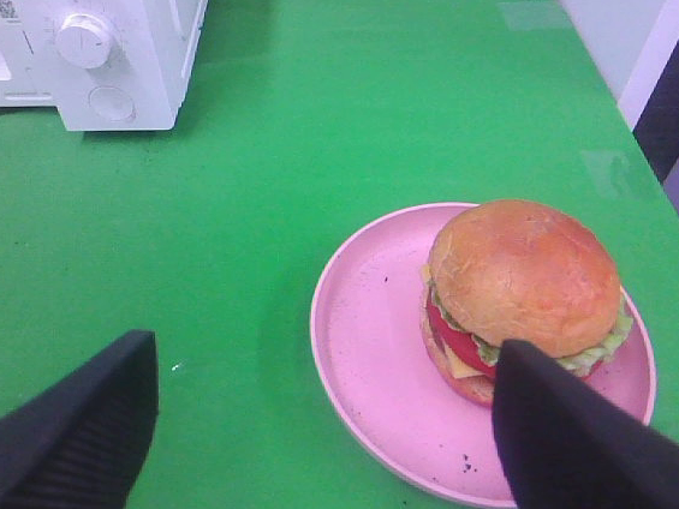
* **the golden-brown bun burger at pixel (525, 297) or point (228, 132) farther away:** point (228, 132)
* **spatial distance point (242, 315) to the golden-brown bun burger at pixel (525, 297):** 8 in
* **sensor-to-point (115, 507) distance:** 4 in
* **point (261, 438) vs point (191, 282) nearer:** point (261, 438)
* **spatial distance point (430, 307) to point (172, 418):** 7 in
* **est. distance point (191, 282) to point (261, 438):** 5 in
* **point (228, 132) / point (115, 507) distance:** 18 in
